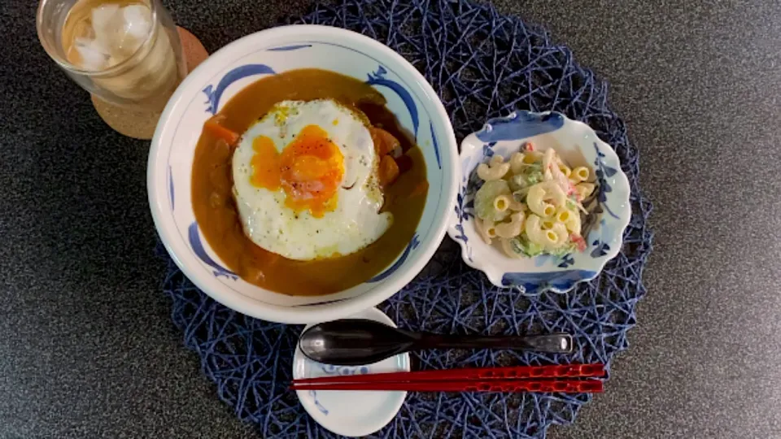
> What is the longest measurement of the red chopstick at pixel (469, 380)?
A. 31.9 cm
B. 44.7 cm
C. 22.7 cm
C. 22.7 cm
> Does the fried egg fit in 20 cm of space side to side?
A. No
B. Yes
B. Yes
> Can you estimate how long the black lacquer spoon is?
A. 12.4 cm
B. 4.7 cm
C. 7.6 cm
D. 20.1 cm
D. 20.1 cm
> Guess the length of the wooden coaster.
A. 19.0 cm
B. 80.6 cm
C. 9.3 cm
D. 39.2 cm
C. 9.3 cm
